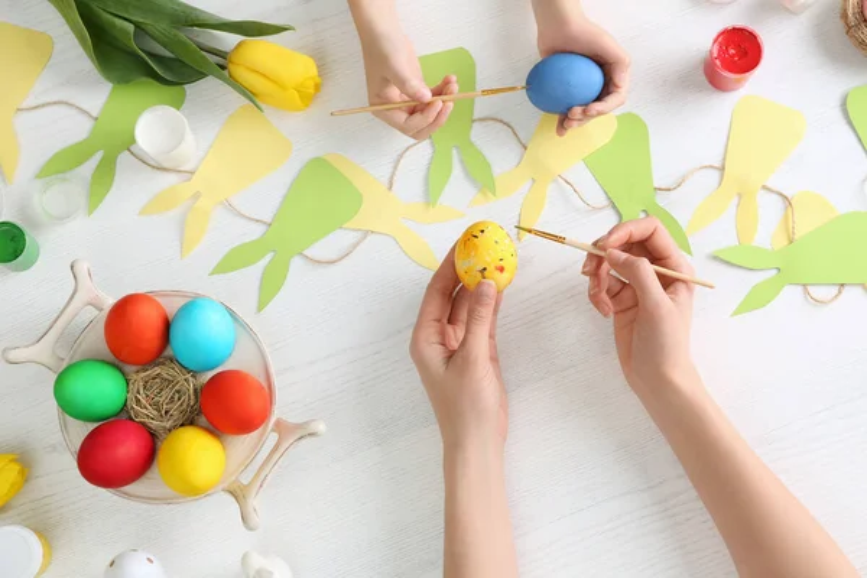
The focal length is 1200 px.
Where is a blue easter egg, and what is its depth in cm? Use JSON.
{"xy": [564, 83], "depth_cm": 86.9}
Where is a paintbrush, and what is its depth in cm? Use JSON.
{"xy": [435, 98], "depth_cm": 87.8}
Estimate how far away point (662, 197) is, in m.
0.92
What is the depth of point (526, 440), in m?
0.89
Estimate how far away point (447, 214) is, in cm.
92.2
